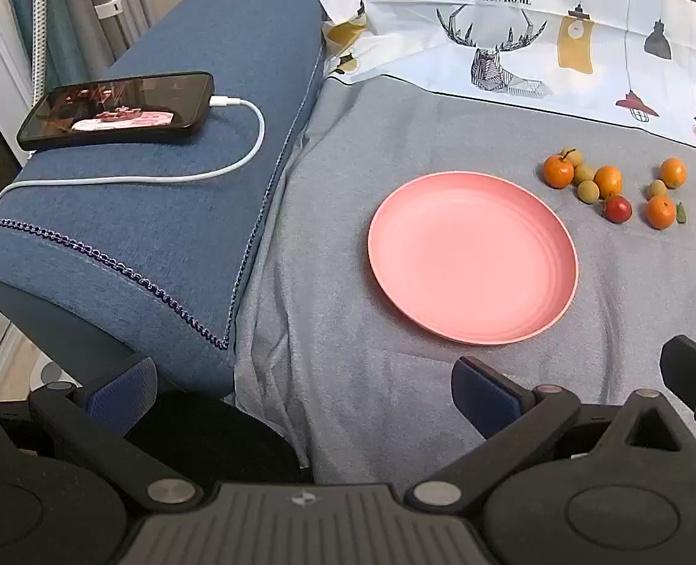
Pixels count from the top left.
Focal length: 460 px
Q1. Camera-to-spot at pixel (466, 97) range?
A1. 57.6cm

Q2. Which is closer to where the photo was taken from, the spot at pixel (660, 178) or the spot at pixel (77, 233)?
A2. the spot at pixel (77, 233)

Q3. how far past the spot at pixel (95, 145) is the spot at pixel (306, 128), depth-wise
A3. 25.5cm

Q4. i need the depth for the spot at pixel (645, 103)
A4. 56.6cm

Q5. Estimate how far from the lens the spot at pixel (650, 278) is.
A5. 39.5cm

Q6. distance from the spot at pixel (650, 278) to the spot at pixel (95, 145)?
A6. 52.2cm

